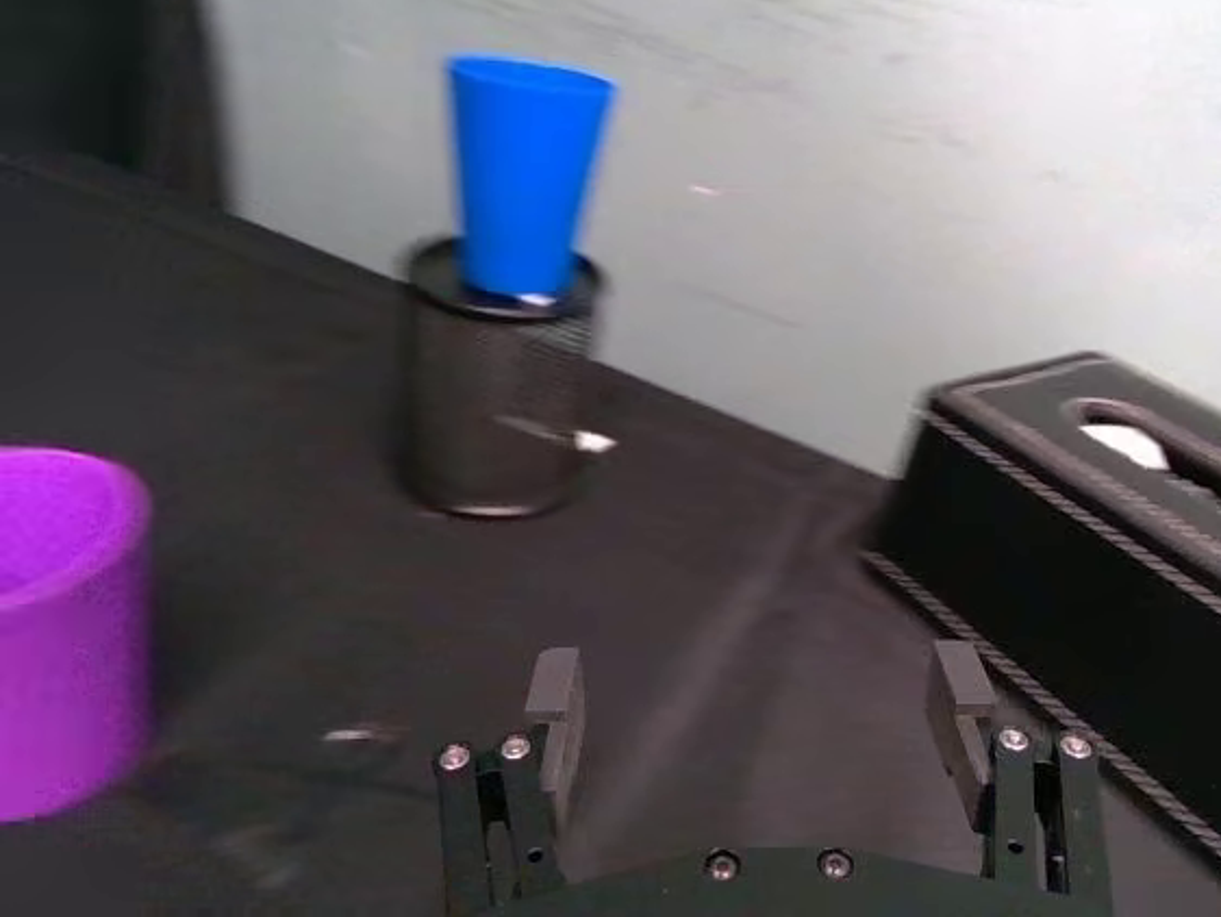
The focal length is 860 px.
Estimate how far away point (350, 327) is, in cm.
49.0
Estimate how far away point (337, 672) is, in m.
0.282
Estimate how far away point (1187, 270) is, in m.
0.579
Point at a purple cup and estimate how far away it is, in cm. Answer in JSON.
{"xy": [64, 626], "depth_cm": 18.8}
